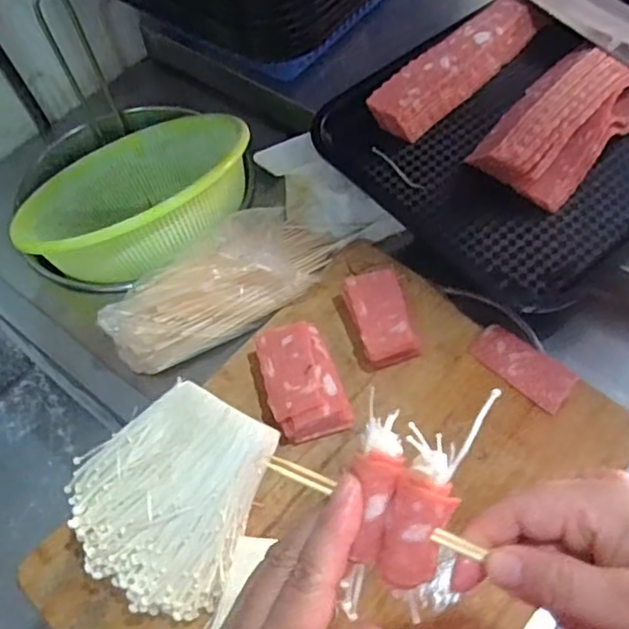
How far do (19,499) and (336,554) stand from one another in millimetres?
660

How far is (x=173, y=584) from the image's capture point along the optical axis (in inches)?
16.60

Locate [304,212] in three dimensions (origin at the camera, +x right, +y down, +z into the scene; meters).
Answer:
(-0.009, -0.101, 0.630)

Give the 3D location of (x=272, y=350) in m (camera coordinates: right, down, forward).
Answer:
(-0.034, 0.029, 0.508)

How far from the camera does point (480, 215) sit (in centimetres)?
57.9

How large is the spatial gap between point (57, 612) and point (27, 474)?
386 millimetres

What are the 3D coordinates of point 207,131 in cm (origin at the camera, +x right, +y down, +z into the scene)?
(-12.3, -21.1, 73.6)

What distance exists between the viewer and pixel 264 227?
0.527m

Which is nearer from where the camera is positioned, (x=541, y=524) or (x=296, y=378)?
(x=541, y=524)

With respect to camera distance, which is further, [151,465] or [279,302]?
[279,302]

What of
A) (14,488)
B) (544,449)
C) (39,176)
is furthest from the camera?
(14,488)

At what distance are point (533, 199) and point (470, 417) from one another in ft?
0.665

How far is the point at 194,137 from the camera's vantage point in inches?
28.93

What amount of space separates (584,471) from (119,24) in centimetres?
69.4

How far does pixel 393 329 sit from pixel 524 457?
0.141m

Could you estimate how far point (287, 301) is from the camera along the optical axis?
0.563 metres

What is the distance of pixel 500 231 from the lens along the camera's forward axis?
566 mm

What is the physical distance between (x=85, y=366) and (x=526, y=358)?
0.384 meters

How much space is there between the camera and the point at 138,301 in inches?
21.13

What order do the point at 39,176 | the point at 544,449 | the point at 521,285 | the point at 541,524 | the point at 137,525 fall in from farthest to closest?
the point at 39,176
the point at 521,285
the point at 544,449
the point at 137,525
the point at 541,524

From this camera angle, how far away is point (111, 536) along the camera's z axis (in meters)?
0.429

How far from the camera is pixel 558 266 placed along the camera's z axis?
1.744ft

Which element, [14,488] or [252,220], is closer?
[252,220]
